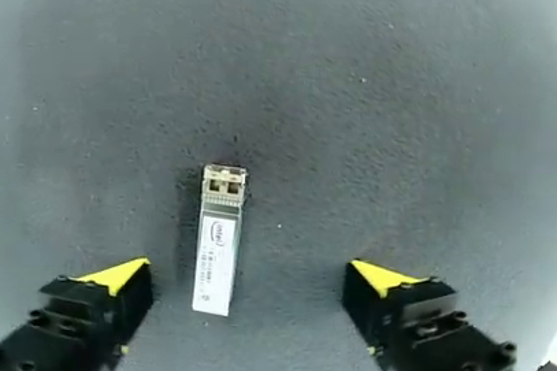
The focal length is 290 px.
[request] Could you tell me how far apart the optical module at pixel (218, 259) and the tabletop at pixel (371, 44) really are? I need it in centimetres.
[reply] 10.2 cm.
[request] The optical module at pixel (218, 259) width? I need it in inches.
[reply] 0.6 in.
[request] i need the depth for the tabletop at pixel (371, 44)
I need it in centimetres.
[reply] 10.3 cm.
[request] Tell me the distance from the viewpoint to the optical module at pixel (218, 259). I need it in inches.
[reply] 3.8 in.
